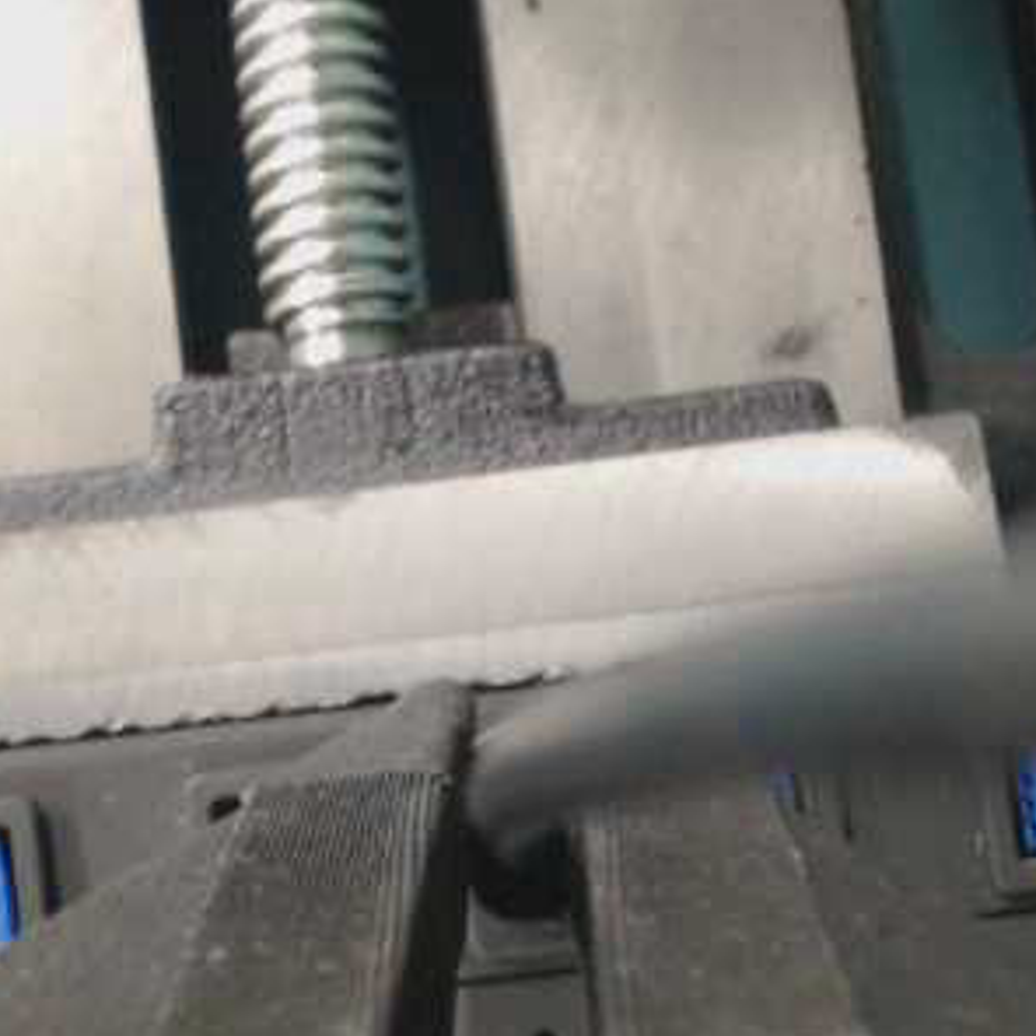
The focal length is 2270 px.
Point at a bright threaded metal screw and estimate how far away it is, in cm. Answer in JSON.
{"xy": [327, 148], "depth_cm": 18.5}
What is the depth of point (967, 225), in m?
0.234
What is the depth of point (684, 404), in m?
0.183
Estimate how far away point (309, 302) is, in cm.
18.4
